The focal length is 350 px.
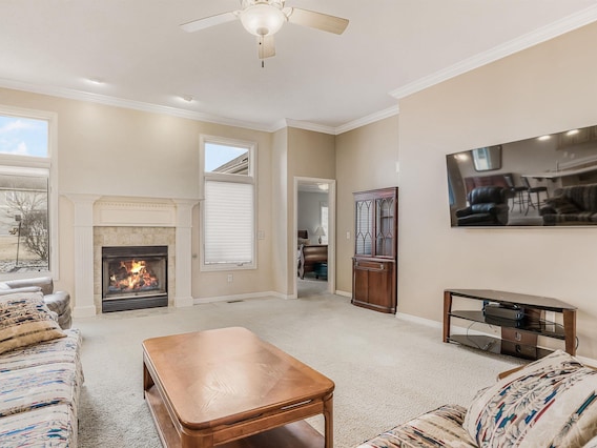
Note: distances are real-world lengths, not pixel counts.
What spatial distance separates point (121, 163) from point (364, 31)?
380cm

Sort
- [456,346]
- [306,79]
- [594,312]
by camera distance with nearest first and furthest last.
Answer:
[594,312]
[456,346]
[306,79]

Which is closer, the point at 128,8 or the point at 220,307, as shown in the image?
the point at 128,8

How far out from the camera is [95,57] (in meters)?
3.75

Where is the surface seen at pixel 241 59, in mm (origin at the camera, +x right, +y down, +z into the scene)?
(-649, -1850, 3887)

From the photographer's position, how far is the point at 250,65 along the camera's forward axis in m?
4.04

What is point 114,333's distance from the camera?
3.96 meters

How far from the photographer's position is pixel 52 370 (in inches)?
72.4

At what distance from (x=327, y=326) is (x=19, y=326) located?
10.4 feet

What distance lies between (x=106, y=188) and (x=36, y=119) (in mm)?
1241

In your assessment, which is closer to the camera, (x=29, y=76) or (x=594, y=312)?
(x=594, y=312)

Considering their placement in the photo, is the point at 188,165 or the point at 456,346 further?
the point at 188,165

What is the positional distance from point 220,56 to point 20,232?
3.56 m

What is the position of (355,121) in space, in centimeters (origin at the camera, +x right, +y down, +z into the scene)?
(101, -182, 621)

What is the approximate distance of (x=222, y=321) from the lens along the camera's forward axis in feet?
15.0

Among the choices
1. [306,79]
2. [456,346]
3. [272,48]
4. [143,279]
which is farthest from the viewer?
[143,279]

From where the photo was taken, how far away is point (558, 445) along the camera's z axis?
1.06 metres

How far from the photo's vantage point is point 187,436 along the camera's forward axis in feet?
4.53

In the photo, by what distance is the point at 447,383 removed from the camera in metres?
2.82

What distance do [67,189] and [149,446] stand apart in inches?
159

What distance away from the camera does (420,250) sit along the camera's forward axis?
4.63 metres

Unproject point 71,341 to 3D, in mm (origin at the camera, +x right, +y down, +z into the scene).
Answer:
(-1549, 801, 2314)

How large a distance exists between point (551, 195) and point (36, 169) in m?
6.06
